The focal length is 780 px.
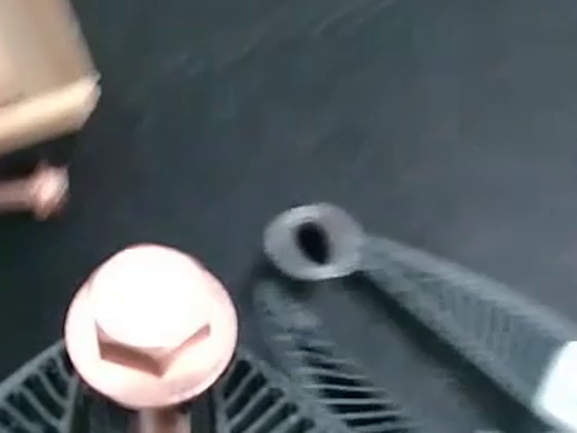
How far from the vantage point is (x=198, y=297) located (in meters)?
0.103

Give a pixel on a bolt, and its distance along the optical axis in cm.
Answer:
[151,328], 10.0 cm

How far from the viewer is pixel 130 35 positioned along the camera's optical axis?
302mm

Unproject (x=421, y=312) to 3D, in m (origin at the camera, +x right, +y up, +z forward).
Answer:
(0.029, -0.021, 0.174)

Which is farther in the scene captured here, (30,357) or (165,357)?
(30,357)

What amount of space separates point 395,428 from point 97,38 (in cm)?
20.2

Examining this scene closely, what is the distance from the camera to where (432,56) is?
32.7 centimetres

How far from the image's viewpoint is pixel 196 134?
303mm

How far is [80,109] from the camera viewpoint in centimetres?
26.6

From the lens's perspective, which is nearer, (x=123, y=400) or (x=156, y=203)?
(x=123, y=400)

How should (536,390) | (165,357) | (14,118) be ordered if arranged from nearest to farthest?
1. (165,357)
2. (536,390)
3. (14,118)

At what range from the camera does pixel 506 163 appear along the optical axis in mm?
329

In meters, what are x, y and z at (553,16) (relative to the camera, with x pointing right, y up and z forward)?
(0.110, 0.083, 0.340)

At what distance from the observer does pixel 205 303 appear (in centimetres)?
10.3

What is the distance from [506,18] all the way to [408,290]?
0.649 ft

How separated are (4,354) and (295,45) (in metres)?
0.163

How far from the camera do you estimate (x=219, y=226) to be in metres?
0.301
